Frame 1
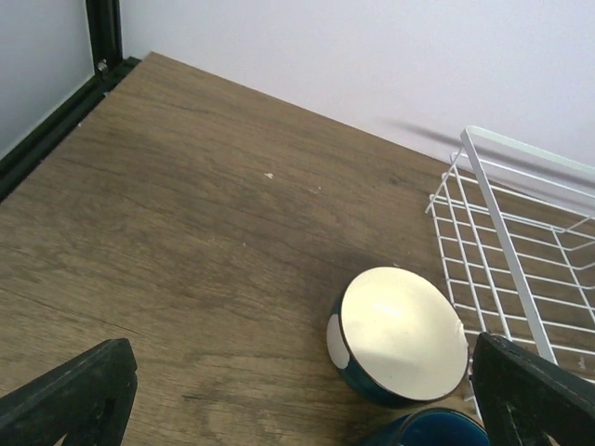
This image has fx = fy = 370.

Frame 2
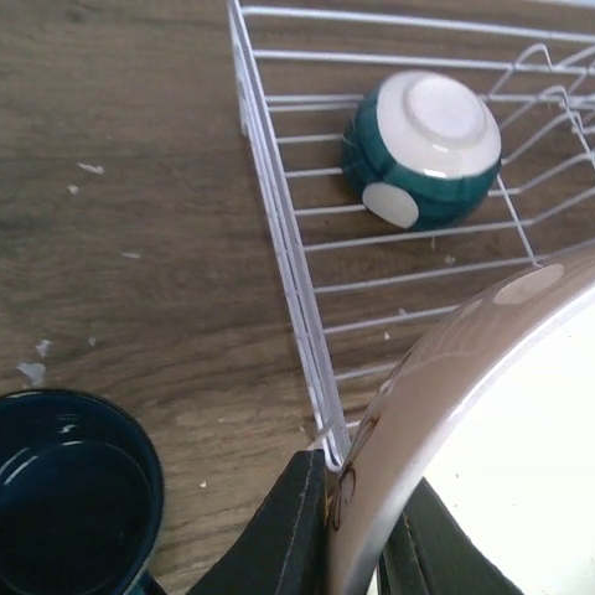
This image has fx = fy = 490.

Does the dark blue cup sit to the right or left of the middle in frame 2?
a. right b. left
b.
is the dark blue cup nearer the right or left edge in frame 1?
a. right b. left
a.
